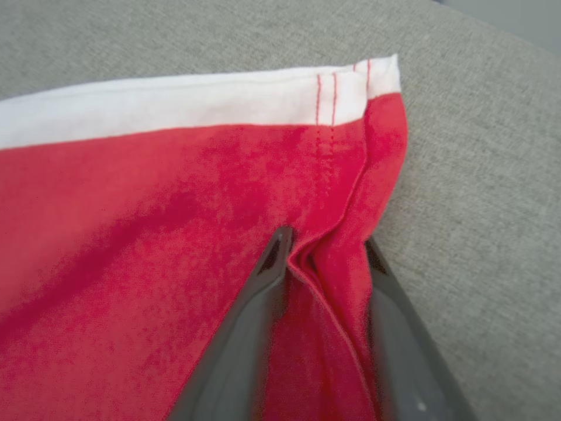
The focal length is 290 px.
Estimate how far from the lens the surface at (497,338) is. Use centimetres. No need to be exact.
7 centimetres

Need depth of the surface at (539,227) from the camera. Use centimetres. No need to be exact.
8 centimetres

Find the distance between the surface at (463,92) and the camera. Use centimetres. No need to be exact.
10 centimetres

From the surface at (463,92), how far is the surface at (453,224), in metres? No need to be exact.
0.05 metres

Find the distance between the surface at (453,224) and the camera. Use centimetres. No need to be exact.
8 centimetres

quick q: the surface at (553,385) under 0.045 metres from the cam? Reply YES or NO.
NO

